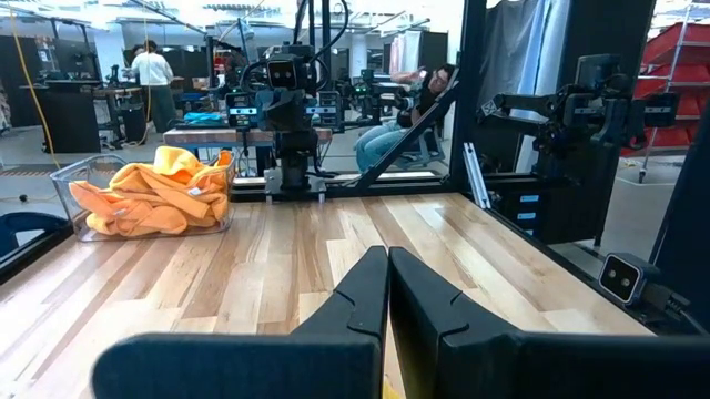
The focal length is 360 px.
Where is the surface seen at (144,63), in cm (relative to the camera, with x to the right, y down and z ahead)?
(-240.5, -157.3, 401.9)

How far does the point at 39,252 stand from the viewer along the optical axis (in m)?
0.514

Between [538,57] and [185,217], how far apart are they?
230.2 cm

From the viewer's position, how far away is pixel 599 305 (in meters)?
0.413

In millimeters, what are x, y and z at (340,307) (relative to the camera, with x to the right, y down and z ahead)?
(-3, 20, 67)

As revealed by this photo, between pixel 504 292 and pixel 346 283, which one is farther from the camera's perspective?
pixel 504 292

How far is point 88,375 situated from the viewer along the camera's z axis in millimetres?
313

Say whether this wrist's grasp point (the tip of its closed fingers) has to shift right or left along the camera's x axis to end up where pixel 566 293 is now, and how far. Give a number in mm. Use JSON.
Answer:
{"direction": "right", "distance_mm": 246}

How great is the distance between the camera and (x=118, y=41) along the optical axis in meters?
4.155

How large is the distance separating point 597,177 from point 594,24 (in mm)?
955

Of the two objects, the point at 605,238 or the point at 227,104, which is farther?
the point at 605,238

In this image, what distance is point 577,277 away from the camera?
470 mm

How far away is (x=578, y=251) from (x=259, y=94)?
2611 millimetres

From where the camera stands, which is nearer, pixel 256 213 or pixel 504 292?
pixel 504 292

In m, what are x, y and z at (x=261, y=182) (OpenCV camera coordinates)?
(-0.220, -0.047, 0.822)

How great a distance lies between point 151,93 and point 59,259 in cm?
432.3

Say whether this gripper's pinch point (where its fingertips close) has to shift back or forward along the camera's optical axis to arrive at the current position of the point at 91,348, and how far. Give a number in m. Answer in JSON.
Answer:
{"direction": "forward", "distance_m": 0.234}

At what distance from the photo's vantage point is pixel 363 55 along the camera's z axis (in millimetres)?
3777

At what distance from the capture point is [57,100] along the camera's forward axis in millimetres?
4097

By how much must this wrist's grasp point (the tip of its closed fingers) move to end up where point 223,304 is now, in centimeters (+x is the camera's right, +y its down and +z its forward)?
(-16.5, 9.8, 30.3)

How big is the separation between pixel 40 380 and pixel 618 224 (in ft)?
10.681

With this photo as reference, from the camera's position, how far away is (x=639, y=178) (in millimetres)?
3426

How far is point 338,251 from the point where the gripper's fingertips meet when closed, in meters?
0.437

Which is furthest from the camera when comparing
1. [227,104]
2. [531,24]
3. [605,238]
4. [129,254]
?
[605,238]

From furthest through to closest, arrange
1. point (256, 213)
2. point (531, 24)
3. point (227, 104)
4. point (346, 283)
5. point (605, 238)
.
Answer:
point (605, 238), point (531, 24), point (256, 213), point (227, 104), point (346, 283)

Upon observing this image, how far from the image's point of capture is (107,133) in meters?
4.377

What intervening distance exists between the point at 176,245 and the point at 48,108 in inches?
197.32
